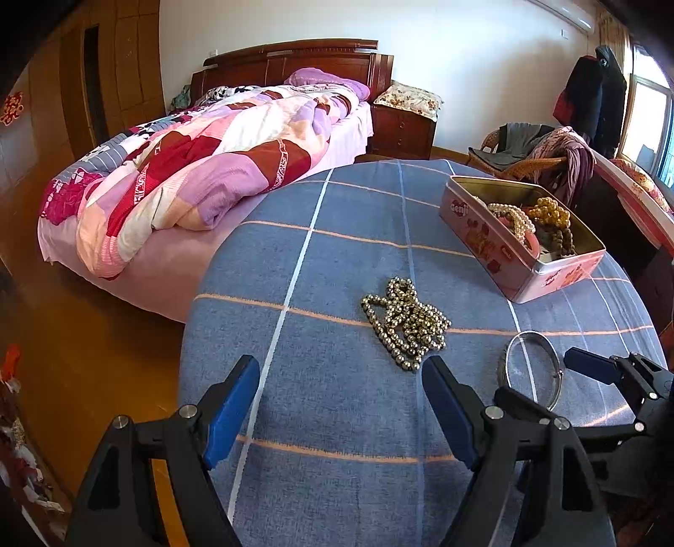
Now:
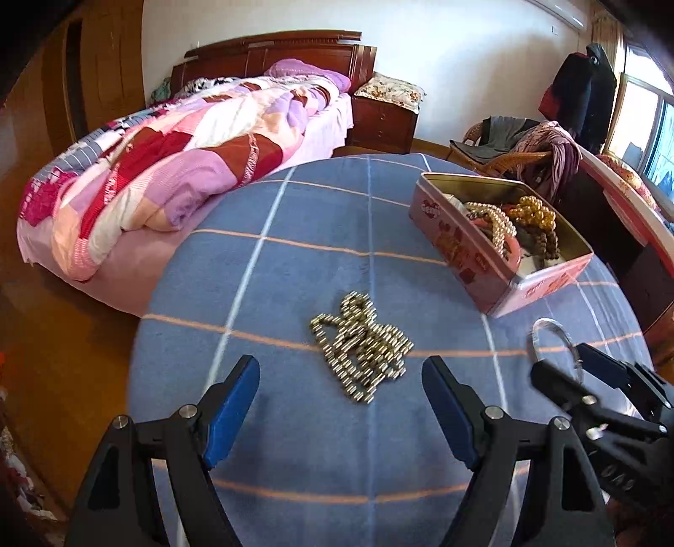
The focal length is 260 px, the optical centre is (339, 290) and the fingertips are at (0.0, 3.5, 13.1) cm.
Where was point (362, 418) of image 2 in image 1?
[411, 384]
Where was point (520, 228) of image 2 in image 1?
[538, 227]
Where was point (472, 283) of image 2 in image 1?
[498, 272]
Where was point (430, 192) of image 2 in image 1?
[459, 193]
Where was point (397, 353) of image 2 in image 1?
[439, 328]
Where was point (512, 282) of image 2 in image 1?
[533, 269]
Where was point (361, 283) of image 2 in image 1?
[402, 271]
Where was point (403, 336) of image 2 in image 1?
[442, 315]
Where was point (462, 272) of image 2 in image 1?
[489, 263]
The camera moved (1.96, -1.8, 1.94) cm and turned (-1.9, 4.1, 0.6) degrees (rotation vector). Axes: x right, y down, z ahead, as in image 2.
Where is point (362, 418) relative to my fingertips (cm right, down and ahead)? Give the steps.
Same point in image 1: (411, 384)
Lens distortion: too large to triangulate
Depth ≈ 12.6 cm
Right of the camera ≈ 1.2 cm
Down from the camera ≈ 6.8 cm
From the fingertips = (right, down, depth) − fingertips = (1.2, 6.8, 12.6) − (0.0, 3.5, 13.1) = (1.2, 3.3, -0.5) cm
Would the fingertips close on that exact spot? no
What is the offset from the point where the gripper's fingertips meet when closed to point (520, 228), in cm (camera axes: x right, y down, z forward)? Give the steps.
Same point in image 1: (538, 227)
Lens distortion: too large to triangulate
Depth ≈ 23.9 cm
Right of the camera ≈ 20.7 cm
Down from the camera ≈ -7.1 cm
From the fingertips = (right, down, depth) − fingertips = (20.7, -7.1, 23.9) − (0.0, 3.5, 13.1) = (20.7, -10.6, 10.8) cm
Would the fingertips close on that exact spot? no
